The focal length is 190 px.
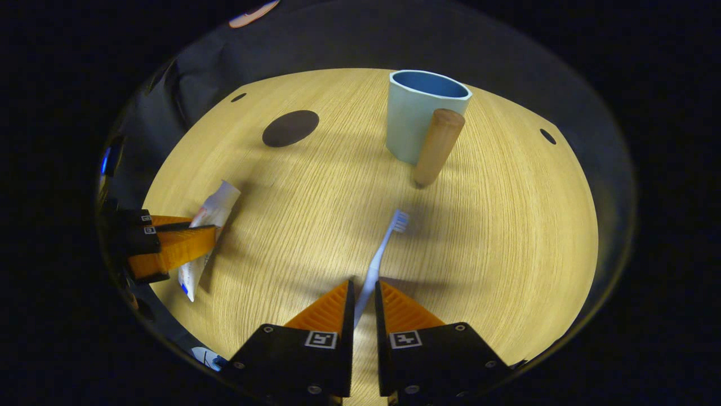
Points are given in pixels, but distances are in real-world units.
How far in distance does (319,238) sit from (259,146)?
17.4 centimetres

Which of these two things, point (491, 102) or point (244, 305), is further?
point (491, 102)

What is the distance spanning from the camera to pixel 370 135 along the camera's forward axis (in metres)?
0.20

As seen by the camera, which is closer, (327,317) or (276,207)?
(327,317)

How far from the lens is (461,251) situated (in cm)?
14.2

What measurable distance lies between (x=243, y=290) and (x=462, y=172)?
27.4 centimetres

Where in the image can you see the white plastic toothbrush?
(383, 248)

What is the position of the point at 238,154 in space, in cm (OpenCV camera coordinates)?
(-18.1, -8.9, 20.8)

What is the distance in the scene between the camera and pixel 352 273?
14.2 centimetres

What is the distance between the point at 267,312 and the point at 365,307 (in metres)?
0.10

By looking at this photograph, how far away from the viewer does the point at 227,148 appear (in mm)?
219

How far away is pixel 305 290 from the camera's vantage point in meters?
0.14

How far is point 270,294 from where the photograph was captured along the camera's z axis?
0.13 metres

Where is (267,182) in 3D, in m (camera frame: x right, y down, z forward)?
(-0.106, -0.033, 0.183)

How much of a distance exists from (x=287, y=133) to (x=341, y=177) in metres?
0.12

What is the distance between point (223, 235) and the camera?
0.16 m

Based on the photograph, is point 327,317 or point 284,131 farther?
point 284,131

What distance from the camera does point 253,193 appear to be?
178 millimetres
